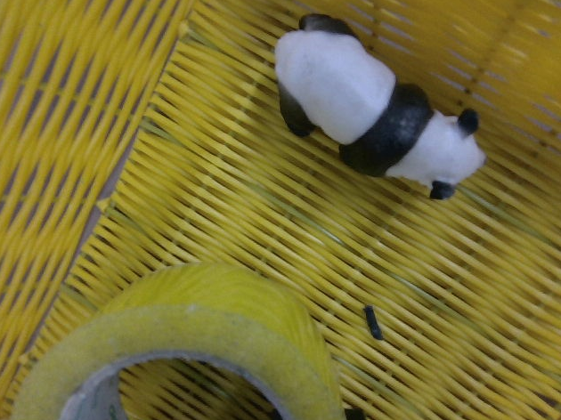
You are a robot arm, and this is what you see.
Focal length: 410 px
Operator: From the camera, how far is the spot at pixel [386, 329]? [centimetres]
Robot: Approximately 17.8 centimetres.
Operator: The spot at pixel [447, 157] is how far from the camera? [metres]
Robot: It's 0.132 metres away.
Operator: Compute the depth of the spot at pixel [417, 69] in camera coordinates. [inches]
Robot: 6.4 inches.
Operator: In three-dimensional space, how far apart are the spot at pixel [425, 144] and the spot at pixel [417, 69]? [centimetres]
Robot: 5.0 centimetres
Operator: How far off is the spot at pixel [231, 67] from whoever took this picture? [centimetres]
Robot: That's 17.4 centimetres.
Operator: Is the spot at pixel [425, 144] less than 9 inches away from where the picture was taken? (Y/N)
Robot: Y.
